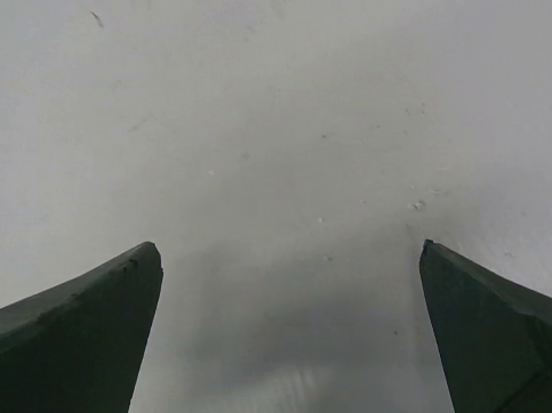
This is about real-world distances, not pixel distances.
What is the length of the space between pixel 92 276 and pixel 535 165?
0.15 metres

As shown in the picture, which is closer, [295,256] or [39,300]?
[39,300]

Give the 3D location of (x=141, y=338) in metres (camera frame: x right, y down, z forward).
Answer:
(-0.040, 0.039, 0.134)

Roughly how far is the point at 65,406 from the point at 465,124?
6.25 inches

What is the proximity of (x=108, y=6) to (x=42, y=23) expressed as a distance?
4.1cm

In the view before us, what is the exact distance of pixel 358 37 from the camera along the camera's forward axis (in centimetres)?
19.1

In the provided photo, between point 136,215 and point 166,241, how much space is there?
20 mm

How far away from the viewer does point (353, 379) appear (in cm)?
16.2

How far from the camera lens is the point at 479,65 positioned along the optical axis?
0.17 m

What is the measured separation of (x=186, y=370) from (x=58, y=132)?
0.439 feet

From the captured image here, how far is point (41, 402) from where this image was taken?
8.2 cm

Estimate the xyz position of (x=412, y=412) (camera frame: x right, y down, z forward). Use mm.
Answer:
(48, 73, 154)

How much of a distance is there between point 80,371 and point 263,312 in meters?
0.09

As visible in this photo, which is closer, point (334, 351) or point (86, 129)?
point (334, 351)

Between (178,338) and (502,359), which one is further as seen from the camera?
(178,338)

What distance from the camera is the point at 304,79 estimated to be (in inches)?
7.65

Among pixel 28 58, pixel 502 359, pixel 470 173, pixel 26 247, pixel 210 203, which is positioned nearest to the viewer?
pixel 502 359

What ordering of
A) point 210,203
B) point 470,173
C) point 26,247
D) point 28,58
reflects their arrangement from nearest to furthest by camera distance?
point 470,173 → point 210,203 → point 26,247 → point 28,58

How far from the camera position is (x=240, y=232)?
187 mm

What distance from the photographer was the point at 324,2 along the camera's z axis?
0.20 m

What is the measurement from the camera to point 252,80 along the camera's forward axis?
20.1 centimetres

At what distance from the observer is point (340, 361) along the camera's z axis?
0.17 meters

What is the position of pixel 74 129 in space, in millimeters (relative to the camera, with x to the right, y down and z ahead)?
(-99, -38, 223)
